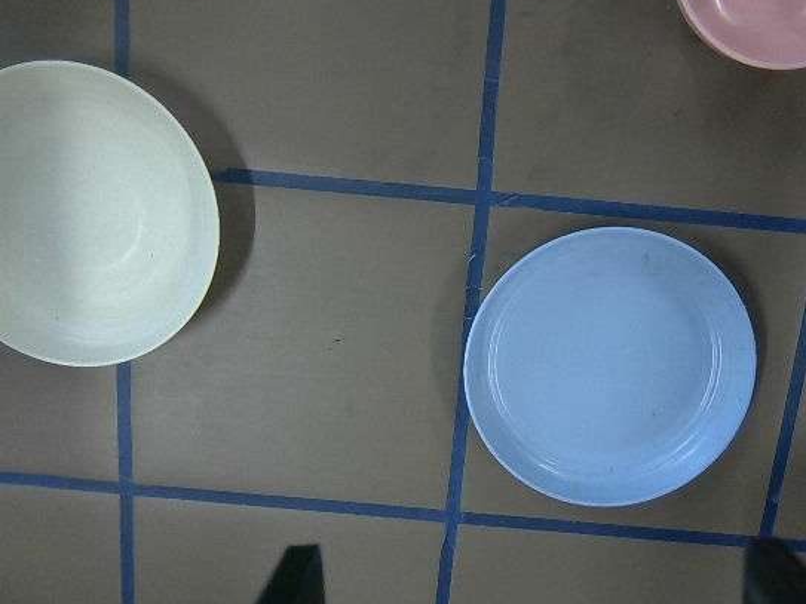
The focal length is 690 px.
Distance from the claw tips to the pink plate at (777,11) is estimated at 412mm.
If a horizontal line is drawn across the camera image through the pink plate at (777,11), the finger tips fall below it.
